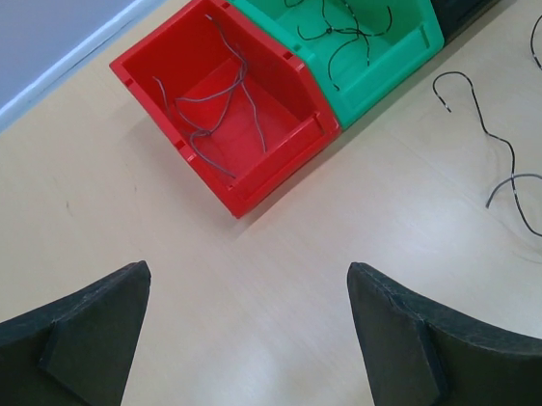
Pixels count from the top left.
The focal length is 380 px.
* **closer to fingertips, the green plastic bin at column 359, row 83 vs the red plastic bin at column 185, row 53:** The green plastic bin.
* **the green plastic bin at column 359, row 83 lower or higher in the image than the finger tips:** Higher.
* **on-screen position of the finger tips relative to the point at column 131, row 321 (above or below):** Above.
